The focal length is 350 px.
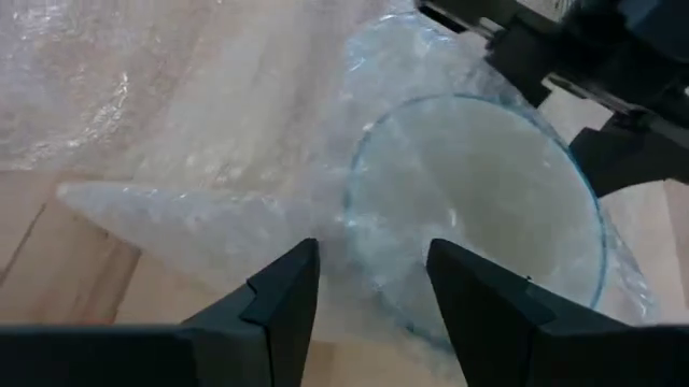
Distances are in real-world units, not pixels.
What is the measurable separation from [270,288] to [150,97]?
193 mm

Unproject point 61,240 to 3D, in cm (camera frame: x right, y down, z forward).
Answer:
(-14.7, 2.2, 17.7)

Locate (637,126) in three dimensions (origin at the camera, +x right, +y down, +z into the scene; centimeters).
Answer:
(10.9, -2.6, 12.9)

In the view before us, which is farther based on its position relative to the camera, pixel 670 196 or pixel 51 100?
pixel 670 196

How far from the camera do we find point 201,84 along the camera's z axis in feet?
0.725

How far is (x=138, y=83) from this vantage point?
21.4cm

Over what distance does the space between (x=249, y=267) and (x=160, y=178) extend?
0.236 feet

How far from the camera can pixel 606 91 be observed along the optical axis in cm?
13.1

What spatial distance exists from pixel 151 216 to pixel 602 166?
8.55 inches

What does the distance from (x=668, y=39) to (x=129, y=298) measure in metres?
0.244

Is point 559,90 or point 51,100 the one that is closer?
point 51,100

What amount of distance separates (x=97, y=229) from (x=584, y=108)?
33.8cm

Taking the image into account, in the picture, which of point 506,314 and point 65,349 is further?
point 506,314

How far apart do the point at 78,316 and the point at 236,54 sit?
0.579 ft

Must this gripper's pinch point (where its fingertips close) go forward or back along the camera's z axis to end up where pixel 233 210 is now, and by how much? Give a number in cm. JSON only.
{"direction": "forward", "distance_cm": 8.4}

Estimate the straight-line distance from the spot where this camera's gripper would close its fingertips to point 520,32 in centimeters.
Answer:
9.9

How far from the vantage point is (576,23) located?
124 millimetres

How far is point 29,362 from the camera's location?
0.034 m

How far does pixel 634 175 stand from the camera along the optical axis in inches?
5.50

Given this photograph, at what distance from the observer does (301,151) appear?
0.708 ft

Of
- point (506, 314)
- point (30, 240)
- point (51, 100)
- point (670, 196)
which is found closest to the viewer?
point (506, 314)

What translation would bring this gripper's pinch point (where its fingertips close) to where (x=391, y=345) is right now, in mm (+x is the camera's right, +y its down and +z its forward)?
(13, 60, 76)

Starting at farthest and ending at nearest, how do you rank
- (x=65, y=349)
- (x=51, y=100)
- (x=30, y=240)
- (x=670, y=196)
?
1. (x=670, y=196)
2. (x=51, y=100)
3. (x=30, y=240)
4. (x=65, y=349)

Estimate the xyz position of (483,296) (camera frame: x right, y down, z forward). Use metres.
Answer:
(0.029, 0.021, 0.074)

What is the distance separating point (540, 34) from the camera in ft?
0.416

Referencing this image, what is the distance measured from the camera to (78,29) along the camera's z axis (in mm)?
220

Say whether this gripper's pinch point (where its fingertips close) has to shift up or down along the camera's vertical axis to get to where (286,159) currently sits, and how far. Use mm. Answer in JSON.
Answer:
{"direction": "up", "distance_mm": 42}
